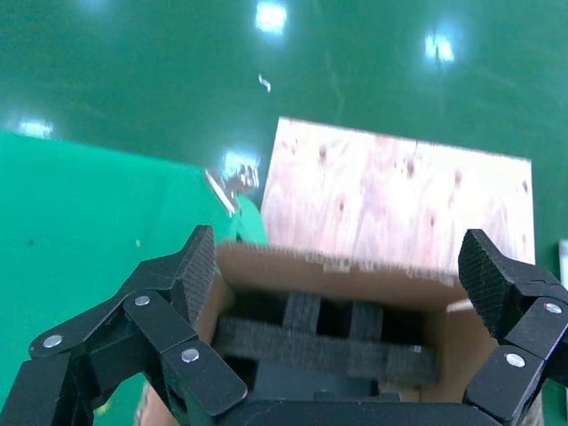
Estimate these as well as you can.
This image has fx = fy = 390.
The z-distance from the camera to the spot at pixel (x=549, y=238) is 53.5 centimetres.
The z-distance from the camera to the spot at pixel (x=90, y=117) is 59.7 centimetres.
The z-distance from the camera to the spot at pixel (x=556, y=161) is 56.6 centimetres.
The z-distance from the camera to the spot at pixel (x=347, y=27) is 62.9 centimetres.
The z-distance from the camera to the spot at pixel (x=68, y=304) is 51.9 centimetres.
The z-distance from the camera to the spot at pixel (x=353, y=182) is 55.6 centimetres.
